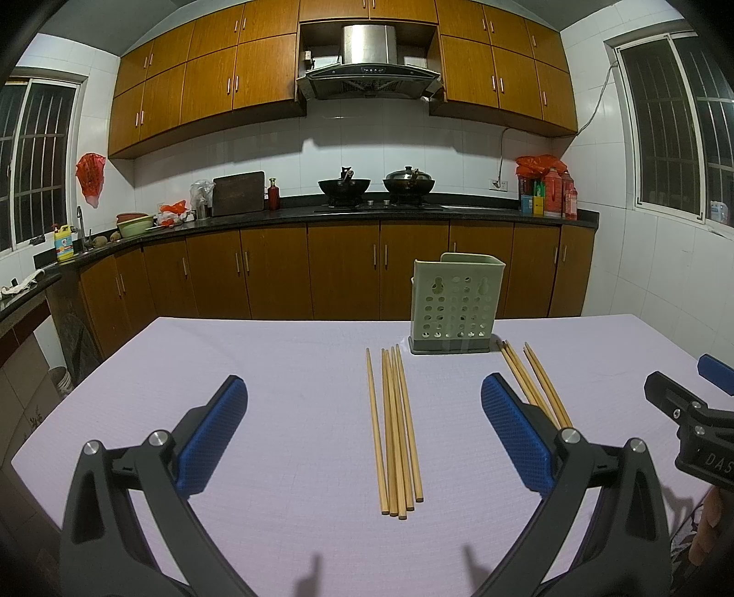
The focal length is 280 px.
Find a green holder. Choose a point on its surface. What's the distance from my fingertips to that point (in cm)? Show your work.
Where the fingertips would meet: at (365, 373), depth ≈ 13.1 cm
Green holder: at (454, 308), depth ≈ 40.5 cm
Ahead = object depth − fingertip depth = 40.5 − 13.1 = 27.4 cm
Right of the fingertips ≈ 13.2 cm
Down from the fingertips ≈ -2.2 cm
Distance = √(ahead² + right² + down²) = √(27.4² + 13.2² + (-2.2)²) = 30.5 cm
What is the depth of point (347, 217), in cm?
143.6
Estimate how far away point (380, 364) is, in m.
0.410
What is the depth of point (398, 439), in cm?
27.1
